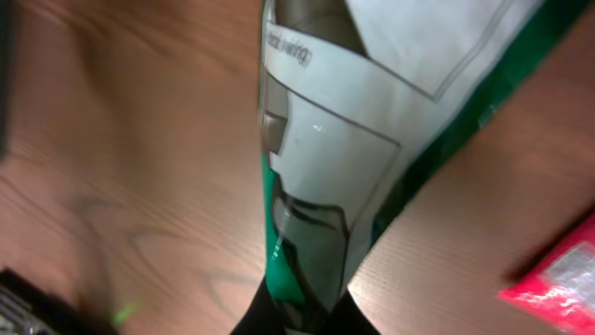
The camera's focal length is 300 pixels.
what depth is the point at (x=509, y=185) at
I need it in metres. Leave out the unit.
0.203

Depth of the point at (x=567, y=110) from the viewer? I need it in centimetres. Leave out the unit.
18.5

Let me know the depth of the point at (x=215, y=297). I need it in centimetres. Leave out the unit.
31.8

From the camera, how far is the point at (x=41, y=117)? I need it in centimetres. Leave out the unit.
37.2

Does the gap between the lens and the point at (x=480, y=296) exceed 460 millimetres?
no

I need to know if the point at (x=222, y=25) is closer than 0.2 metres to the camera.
no

